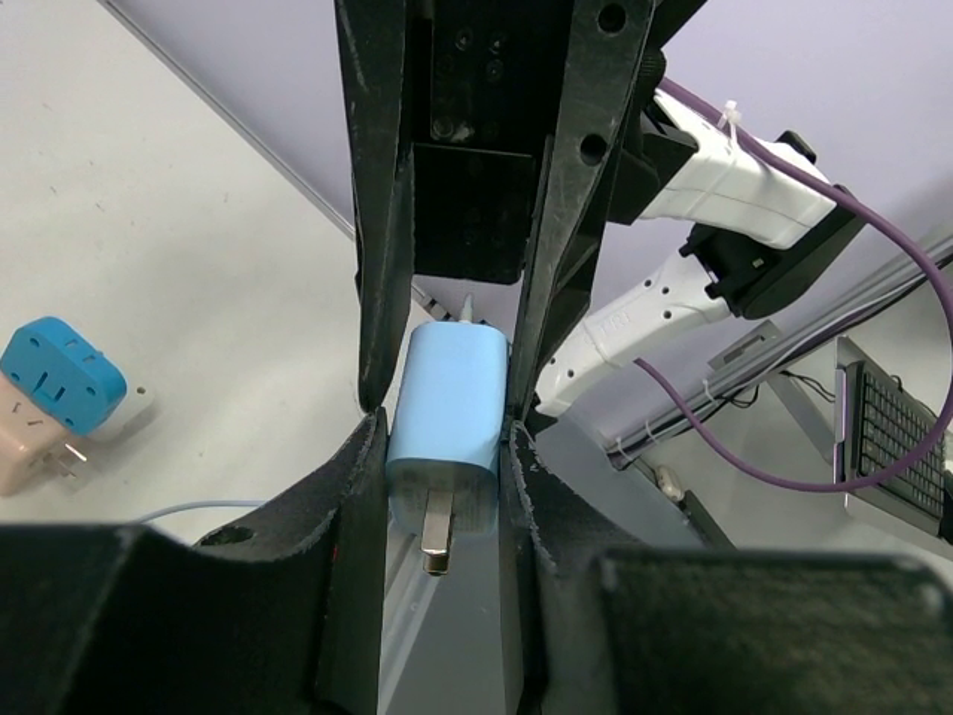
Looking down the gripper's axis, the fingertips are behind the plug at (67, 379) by 4.7 in.
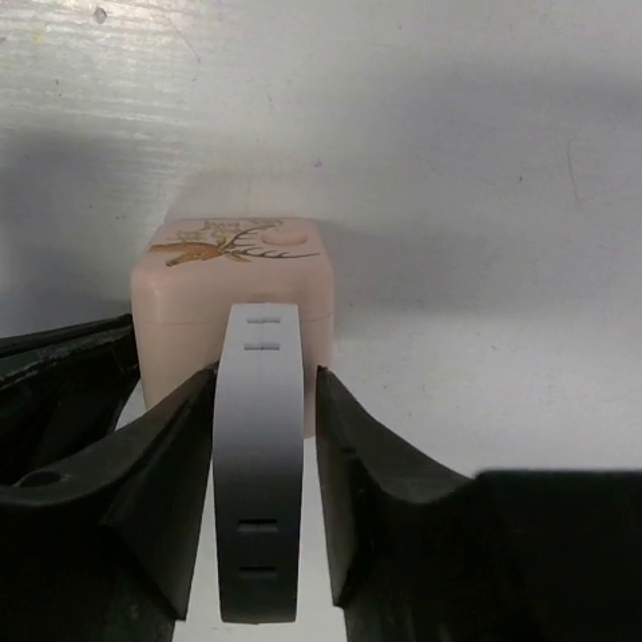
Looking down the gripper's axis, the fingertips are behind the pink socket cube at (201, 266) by 0.8 in.
